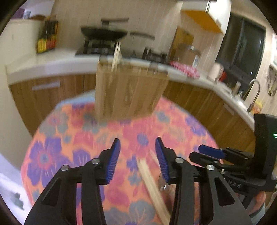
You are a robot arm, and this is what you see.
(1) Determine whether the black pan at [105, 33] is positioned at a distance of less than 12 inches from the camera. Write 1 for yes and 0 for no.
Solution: 0
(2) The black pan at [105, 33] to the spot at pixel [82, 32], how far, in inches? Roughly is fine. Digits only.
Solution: 6
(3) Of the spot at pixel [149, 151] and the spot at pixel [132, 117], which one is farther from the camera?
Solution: spot at pixel [132, 117]
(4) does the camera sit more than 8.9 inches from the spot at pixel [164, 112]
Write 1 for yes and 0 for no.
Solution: 1
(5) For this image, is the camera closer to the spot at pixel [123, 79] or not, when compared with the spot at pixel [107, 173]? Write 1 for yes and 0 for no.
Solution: 0
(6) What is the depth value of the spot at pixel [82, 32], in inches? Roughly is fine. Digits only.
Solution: 16
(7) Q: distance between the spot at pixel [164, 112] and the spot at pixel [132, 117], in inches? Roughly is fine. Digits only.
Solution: 6
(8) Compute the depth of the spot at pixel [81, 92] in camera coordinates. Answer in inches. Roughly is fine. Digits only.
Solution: 16
